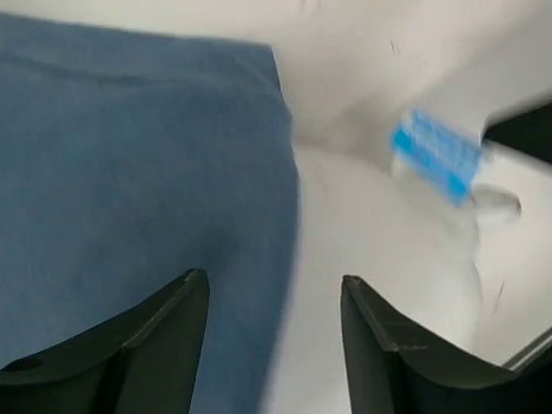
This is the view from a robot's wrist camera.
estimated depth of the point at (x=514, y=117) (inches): 9
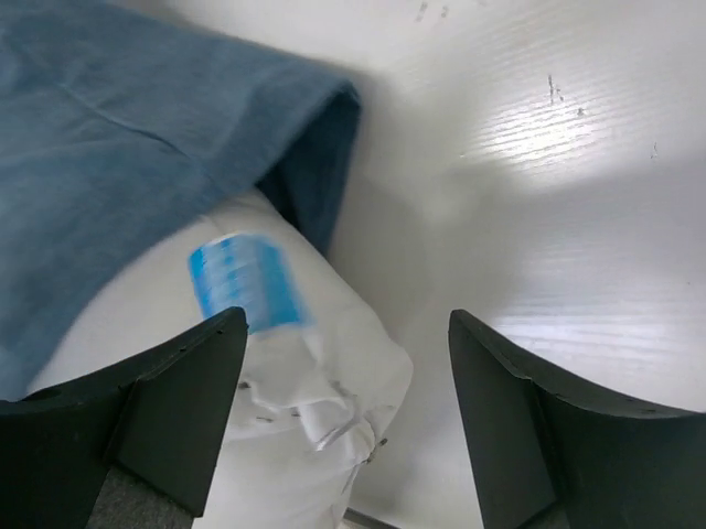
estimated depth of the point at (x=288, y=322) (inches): 8
